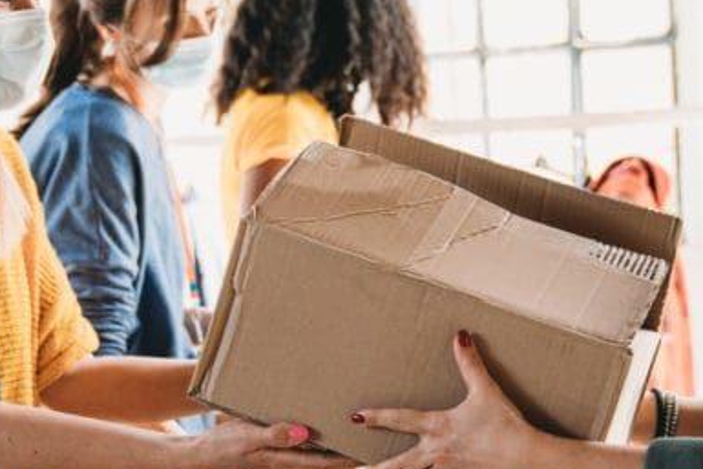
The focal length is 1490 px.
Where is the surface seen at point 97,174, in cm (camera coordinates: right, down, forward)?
(-38, -9, 223)

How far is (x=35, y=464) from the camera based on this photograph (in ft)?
5.27

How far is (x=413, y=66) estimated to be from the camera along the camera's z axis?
295 cm

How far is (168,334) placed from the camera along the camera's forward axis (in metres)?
2.30

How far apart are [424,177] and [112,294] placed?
0.92 metres

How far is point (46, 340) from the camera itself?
1.91m

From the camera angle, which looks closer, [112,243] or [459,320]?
[459,320]

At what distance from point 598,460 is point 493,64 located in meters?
2.80

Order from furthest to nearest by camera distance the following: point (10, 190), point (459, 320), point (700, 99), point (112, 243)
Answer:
1. point (700, 99)
2. point (112, 243)
3. point (10, 190)
4. point (459, 320)

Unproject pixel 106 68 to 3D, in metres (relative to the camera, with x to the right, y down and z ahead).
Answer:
(-0.40, -0.27, 2.47)

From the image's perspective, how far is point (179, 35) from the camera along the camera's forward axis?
247cm

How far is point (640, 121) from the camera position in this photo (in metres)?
2.69

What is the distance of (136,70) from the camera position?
246 cm

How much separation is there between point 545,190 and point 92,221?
36.9 inches

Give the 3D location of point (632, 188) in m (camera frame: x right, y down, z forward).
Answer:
(0.54, -0.09, 2.86)

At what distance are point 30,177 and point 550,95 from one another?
2.24m

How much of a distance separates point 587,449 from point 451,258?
204 mm

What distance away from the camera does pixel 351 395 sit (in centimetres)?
133

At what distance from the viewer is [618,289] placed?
4.29 ft

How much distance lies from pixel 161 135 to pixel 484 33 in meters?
1.65

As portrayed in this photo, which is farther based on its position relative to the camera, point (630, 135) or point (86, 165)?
point (630, 135)

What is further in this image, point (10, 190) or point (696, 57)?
point (696, 57)

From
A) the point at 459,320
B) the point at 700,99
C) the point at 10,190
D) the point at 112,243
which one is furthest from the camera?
the point at 700,99
